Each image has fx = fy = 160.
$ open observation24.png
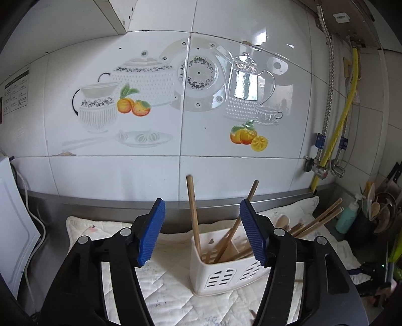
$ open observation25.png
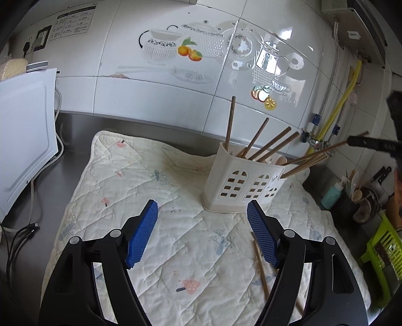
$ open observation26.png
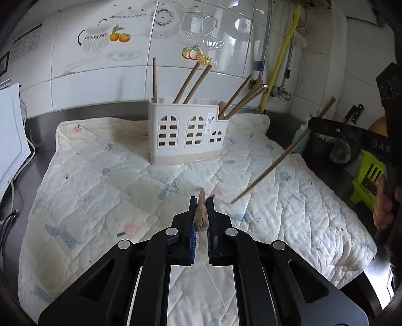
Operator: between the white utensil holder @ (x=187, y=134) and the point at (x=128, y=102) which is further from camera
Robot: point at (x=128, y=102)
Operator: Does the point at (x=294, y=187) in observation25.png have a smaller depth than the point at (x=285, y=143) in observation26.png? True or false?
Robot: True.
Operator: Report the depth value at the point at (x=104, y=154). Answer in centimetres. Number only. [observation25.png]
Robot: 36.5
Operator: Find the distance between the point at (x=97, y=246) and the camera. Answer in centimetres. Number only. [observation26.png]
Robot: 15.8
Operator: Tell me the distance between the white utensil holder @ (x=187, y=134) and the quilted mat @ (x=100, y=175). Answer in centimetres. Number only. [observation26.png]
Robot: 21.4
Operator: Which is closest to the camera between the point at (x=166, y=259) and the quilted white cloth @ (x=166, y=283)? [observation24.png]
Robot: quilted white cloth @ (x=166, y=283)
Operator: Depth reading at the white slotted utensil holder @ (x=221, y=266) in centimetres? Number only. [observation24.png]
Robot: 17.5
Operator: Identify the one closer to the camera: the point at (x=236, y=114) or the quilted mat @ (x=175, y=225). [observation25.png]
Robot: quilted mat @ (x=175, y=225)
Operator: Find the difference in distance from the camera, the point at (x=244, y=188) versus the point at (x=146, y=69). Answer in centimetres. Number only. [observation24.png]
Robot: 14.7
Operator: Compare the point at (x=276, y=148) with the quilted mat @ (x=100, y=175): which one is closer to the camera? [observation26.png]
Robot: quilted mat @ (x=100, y=175)
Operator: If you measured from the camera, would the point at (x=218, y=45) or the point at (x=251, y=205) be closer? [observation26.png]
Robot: point at (x=251, y=205)
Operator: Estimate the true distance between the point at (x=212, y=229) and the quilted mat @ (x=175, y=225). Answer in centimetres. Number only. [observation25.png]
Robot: 7.4
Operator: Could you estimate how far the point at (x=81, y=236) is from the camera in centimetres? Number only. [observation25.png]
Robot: 17.6
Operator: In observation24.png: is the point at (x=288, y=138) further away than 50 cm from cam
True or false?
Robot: False.
